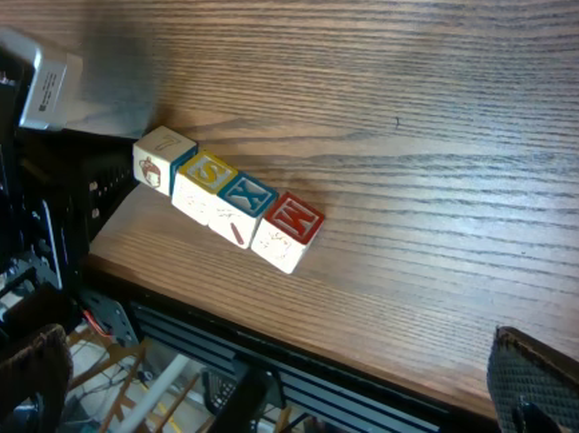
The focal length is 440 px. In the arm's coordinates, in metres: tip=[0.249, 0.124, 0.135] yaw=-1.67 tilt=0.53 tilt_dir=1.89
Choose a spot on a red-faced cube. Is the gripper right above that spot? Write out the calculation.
Red-faced cube: pixel (288, 230)
Going straight down, the gripper lands at: (430, 102)
Error right in the picture ≈ -0.058 m
Error up in the picture ≈ -0.083 m
Picture right, in the arm's axes = (cos(yaw), sin(yaw)) = (cos(-1.67), sin(-1.67)) = (-0.099, -0.995)
Picture up, in the arm's axes = (-sin(yaw), cos(yaw)) = (0.995, -0.099)
Move = error right × picture right + error up × picture up = -0.058 × (-0.099, -0.995) + (-0.083) × (0.995, -0.099) = (-0.077, 0.066) m
Target = tip + move = (0.249, 0.124) + (-0.077, 0.066) = (0.172, 0.190) m
Distance to move = √((-0.077)² + 0.066²) = 0.101 m
Lined up (within 0.02 m)? 0.101 ≥ 0.02, so no
